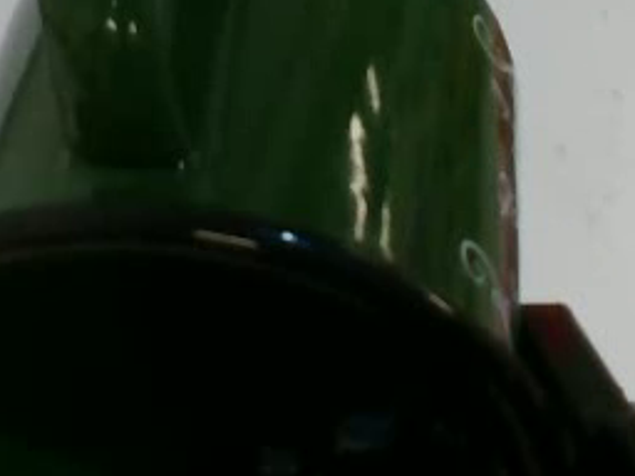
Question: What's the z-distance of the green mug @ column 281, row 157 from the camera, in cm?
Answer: around 14.6 cm

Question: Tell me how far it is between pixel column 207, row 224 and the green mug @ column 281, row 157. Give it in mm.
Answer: around 14 mm

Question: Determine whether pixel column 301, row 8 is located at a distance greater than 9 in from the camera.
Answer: no

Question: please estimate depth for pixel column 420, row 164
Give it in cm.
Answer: around 15.8 cm

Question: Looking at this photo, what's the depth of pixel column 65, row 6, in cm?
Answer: around 12.9 cm

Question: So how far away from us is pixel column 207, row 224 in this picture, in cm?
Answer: around 13.6 cm

